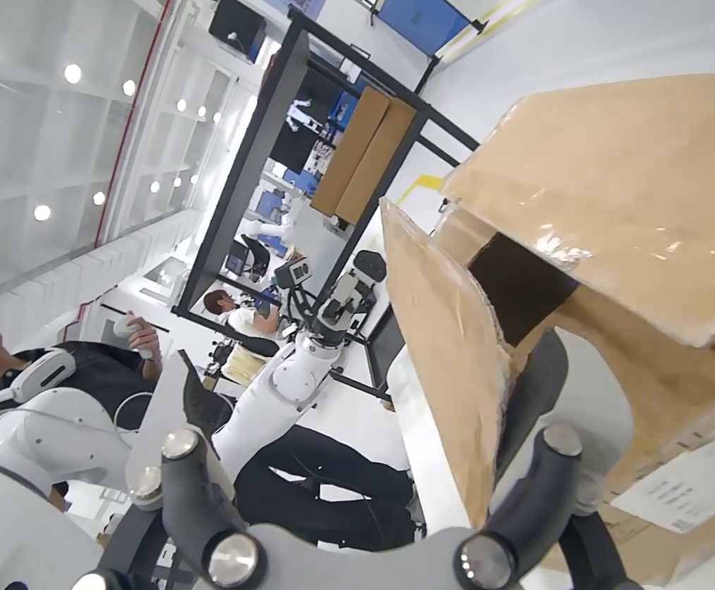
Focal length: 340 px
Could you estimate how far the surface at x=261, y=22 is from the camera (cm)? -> 357.6 centimeters
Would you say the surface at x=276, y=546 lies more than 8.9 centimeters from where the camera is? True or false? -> false
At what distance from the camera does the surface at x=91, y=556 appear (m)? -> 0.326 meters
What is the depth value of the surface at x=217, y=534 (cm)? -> 6.0 centimeters
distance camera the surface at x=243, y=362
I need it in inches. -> 88.1 inches
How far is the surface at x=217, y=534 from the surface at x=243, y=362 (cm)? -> 233.6 centimeters
